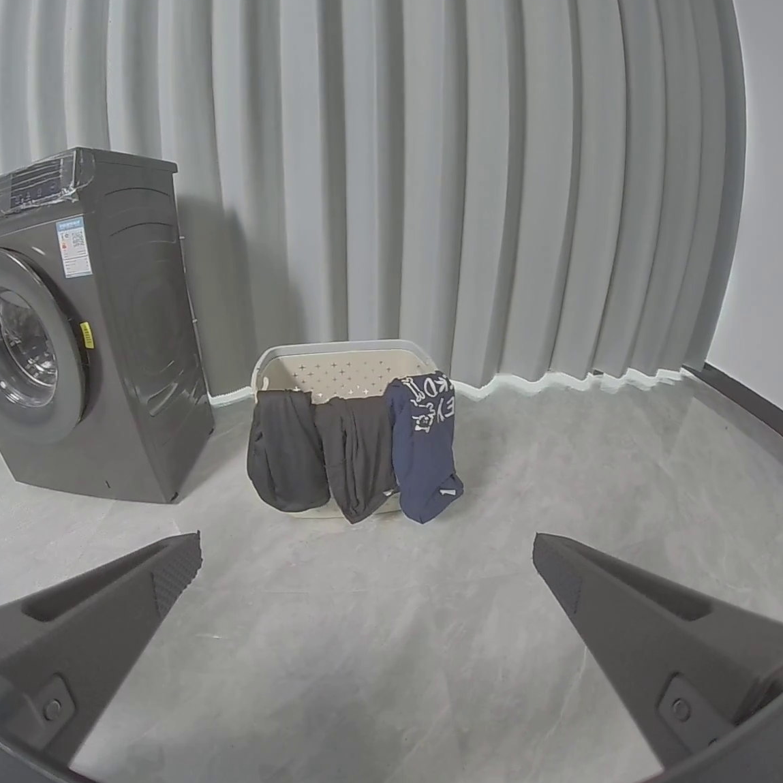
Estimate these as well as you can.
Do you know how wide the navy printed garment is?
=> 4.8 in
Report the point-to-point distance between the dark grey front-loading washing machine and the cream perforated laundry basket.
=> 23.8 in
